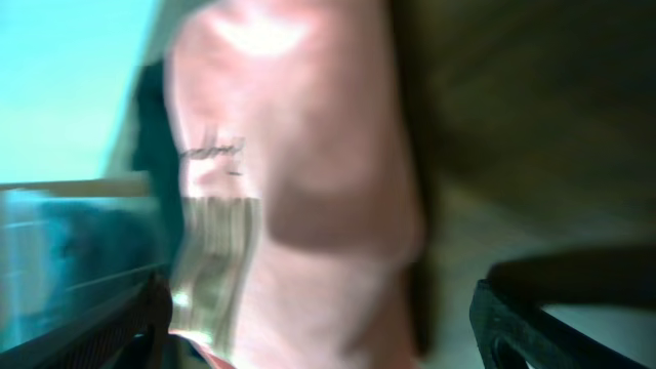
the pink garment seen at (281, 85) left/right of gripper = left
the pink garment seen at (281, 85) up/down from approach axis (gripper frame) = 5.3 cm up
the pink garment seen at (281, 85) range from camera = 12.1 cm
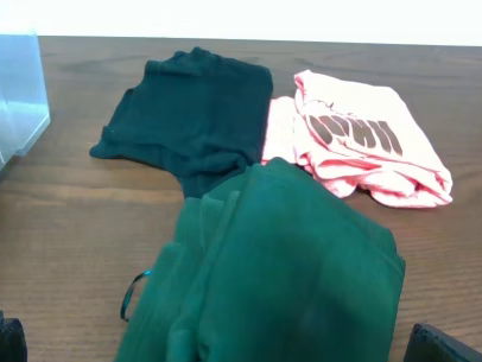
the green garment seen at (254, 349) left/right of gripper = right
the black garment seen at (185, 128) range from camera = 36.3 cm
